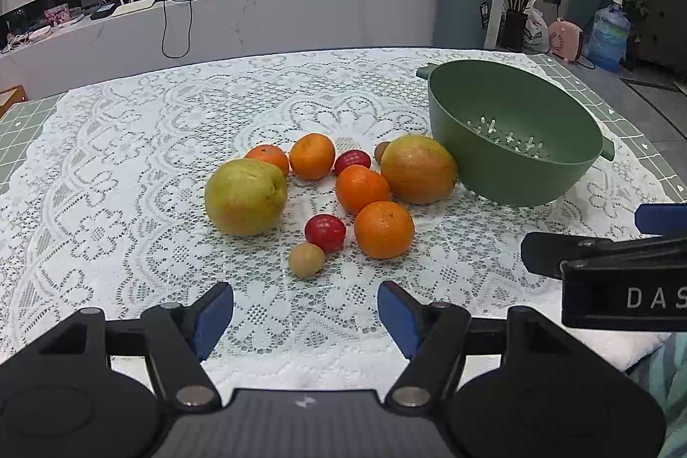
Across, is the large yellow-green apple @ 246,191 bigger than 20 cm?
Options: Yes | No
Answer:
No
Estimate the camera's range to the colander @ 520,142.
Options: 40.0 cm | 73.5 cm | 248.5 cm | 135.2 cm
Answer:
40.0 cm
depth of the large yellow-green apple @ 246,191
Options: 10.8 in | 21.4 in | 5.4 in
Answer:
10.8 in
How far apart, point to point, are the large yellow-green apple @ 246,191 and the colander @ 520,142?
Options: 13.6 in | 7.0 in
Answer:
13.6 in
